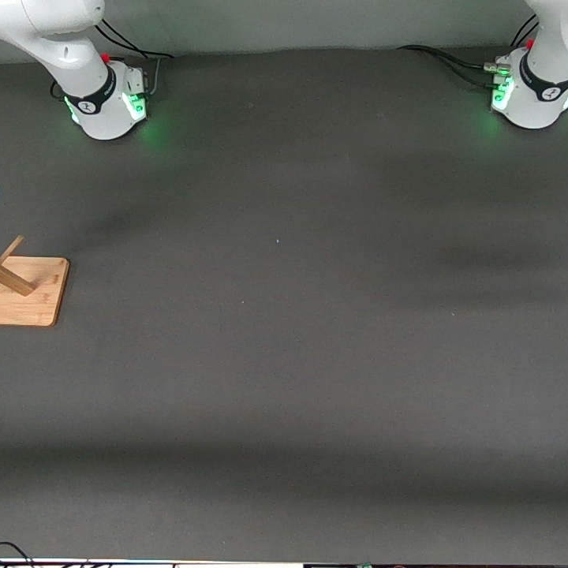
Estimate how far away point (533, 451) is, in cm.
97.3
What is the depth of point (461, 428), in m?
0.997
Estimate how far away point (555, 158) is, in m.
1.193
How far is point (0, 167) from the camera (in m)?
1.256
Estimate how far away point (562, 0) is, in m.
0.918
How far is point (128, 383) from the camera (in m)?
1.050
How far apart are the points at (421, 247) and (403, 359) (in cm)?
25.5
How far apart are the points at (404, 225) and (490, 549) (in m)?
0.660
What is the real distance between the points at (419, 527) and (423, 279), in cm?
48.5
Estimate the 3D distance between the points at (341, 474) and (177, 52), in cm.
111.9
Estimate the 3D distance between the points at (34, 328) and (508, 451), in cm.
99.6
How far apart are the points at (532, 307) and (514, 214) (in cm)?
22.0
